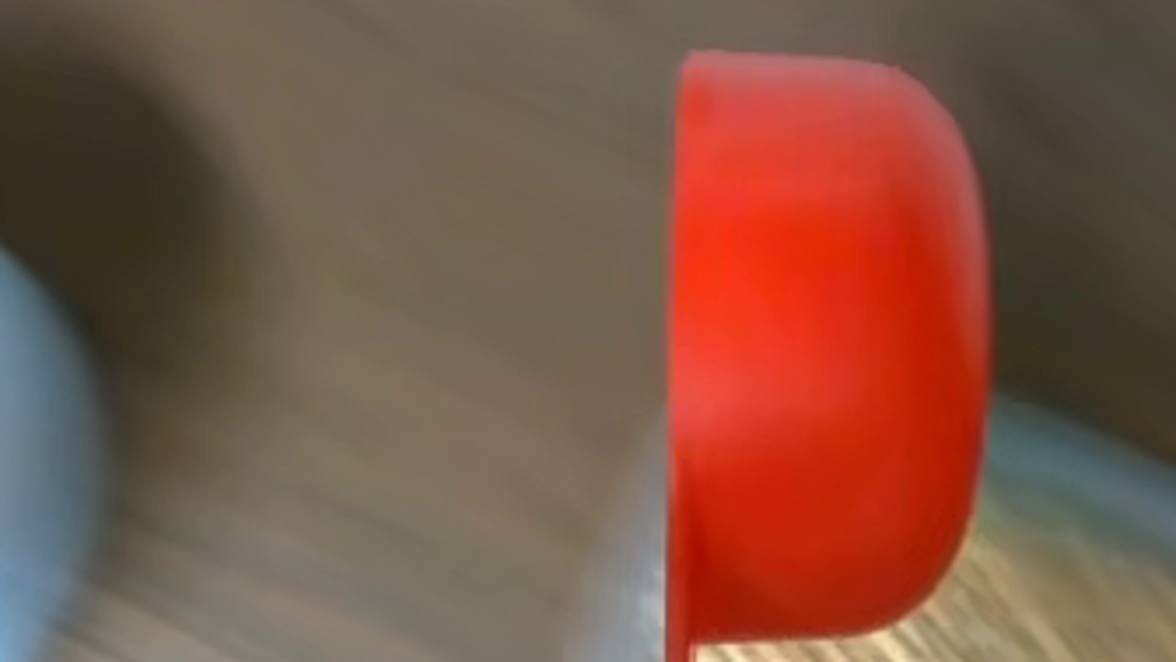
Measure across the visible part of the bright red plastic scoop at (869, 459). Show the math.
Real span ≈ 2.8 cm
Opposite edges: (671, 458), (979, 461)
Span in the image = sqrt((979 - 671)^2 + (461 - 458)^2) = 308 px
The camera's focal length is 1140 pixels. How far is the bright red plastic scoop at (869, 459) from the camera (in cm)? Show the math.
Distance = focal length * real span / span in the image = 1140 * 2.8 / 308 = 10.4 cm
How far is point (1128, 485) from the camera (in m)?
0.24
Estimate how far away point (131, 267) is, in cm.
29.6
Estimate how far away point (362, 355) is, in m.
0.30
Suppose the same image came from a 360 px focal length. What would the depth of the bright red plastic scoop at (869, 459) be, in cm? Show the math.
Distance = focal length * real span / span in the image = 360 * 2.8 / 308 = 3.3 cm
